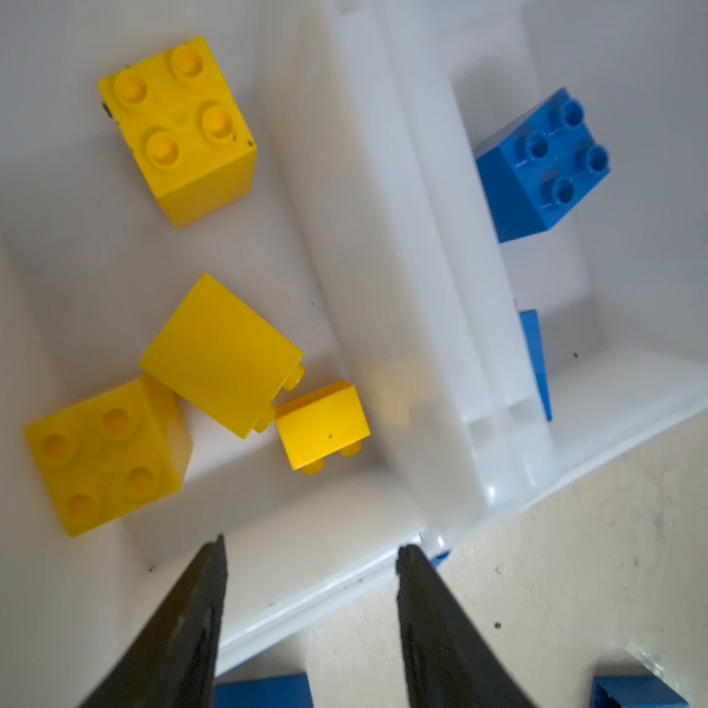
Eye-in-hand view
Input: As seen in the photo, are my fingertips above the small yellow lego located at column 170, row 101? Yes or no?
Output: No.
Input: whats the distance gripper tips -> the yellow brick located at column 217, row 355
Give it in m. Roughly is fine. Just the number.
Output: 0.06
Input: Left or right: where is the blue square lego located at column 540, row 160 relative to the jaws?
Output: right
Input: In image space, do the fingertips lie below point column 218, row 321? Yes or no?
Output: Yes.
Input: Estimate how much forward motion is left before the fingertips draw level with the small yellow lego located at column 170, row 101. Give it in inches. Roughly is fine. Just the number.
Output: 2
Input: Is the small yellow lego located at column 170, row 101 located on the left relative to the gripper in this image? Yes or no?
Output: Yes.
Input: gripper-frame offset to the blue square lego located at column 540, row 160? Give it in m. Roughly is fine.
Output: 0.07 right / 0.08 up / 0.07 forward
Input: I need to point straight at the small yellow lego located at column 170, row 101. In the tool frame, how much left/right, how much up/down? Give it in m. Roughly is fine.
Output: 0.04 left / 0.09 up
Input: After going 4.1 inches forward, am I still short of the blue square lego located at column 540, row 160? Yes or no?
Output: No.
